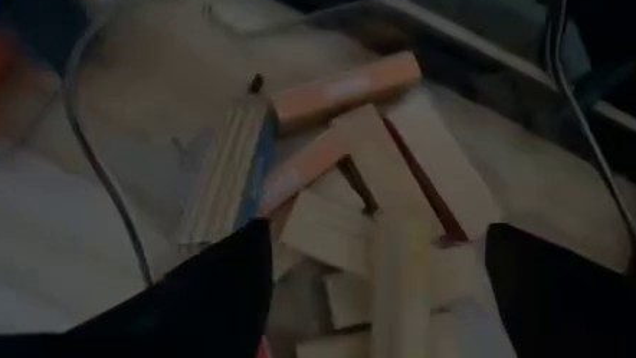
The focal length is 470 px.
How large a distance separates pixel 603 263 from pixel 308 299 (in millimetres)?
177

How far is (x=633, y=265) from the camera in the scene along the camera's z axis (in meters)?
0.269

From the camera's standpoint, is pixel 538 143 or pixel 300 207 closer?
pixel 300 207

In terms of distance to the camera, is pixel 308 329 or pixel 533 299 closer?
pixel 533 299

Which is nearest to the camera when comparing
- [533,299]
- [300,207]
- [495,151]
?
[533,299]

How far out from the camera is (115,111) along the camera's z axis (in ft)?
0.794

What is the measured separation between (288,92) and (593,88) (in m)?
0.160

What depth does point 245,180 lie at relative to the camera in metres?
0.211

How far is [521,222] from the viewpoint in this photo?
257 millimetres

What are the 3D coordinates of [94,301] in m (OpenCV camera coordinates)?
(-0.105, 0.057, 0.226)

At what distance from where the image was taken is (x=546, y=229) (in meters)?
0.263

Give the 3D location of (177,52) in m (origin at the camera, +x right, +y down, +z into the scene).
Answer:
(-0.075, -0.068, 0.250)

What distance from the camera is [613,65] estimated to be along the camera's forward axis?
0.240 meters

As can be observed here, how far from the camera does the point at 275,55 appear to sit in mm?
248

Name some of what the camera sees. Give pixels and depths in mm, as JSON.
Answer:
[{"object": "tan wooden bars", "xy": [367, 186], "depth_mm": 227}]

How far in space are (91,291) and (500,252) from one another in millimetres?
198

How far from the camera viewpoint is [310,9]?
25.0 cm

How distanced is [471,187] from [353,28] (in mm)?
108
